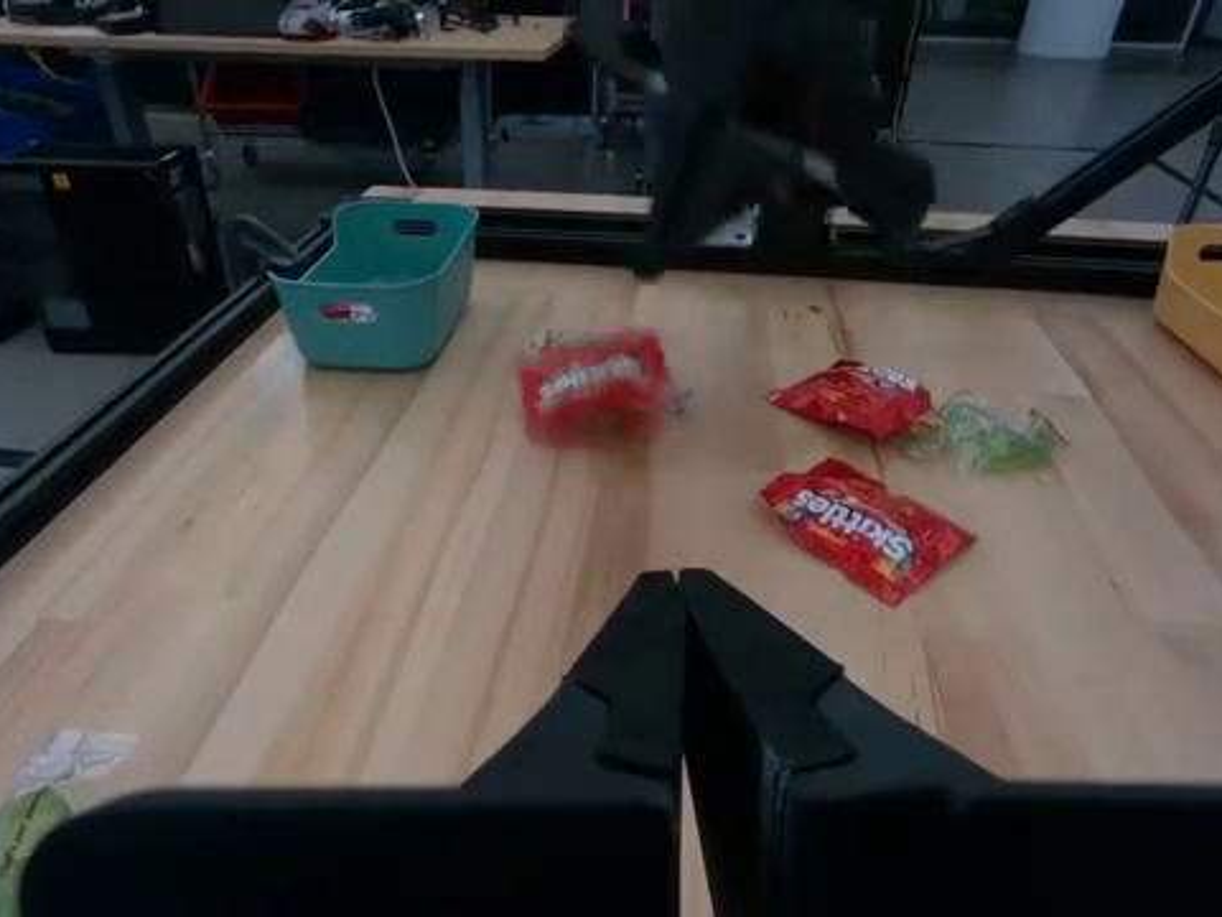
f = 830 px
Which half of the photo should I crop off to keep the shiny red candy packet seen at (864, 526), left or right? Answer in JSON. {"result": "left"}
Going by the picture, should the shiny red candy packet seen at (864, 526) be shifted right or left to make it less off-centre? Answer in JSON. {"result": "left"}
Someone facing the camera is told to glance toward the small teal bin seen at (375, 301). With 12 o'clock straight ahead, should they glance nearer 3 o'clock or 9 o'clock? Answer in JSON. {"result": "3 o'clock"}
